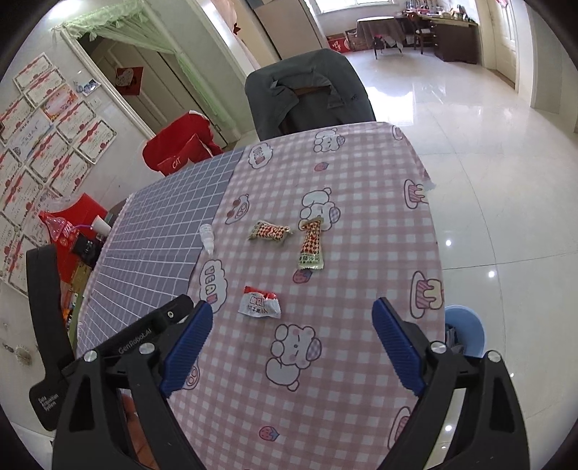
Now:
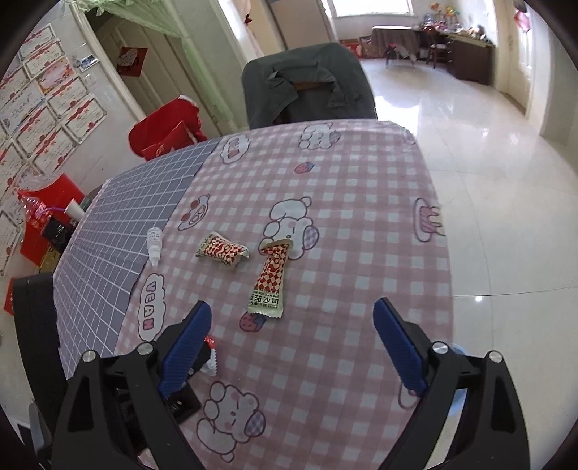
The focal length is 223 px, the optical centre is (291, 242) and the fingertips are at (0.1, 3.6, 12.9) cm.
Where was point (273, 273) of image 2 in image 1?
[313, 240]
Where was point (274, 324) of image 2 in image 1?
[319, 274]
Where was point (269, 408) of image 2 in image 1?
[323, 334]
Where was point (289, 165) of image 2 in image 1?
[309, 166]
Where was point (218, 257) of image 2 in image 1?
[269, 237]
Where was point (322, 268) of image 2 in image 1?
[345, 233]
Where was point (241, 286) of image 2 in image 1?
[289, 254]
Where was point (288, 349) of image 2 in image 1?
[331, 288]
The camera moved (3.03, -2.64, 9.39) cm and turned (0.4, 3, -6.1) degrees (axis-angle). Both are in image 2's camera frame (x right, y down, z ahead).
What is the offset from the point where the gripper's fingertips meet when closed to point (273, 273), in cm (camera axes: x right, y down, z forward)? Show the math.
Same point in image 1: (313, 240)
Lens distortion: small
Without the rotation = (313, 240) rotated by (-0.4, -3, 6.1) degrees = (301, 243)
Disparity in y = 243 - 273 = -30 px
Pixels from centre = 243 - 242 = 1 px
Depth = (focal length * move down - pixels from centre * move ahead) / disparity = (223 * (-2.64) - 1 * 9.39) / (-30) = (-588.72 - 9.39) / (-30) = -598.11 / (-30) = 19.9 cm
Right of the camera = (x - centre x) * depth / focal length = (273 - 291) * 19.9 / 223 = -1.6 cm
Down from the camera = (y - centre y) * depth / focal length = (273 - 242) * 19.9 / 223 = 2.8 cm
From the fingertips = (right, down, depth) - fingertips = (-1.6, 2.8, 19.9) - (0.1, 3.6, 12.9) = (-1.7, -0.8, 7.0) cm
Would closing now pinch that exact spot? no
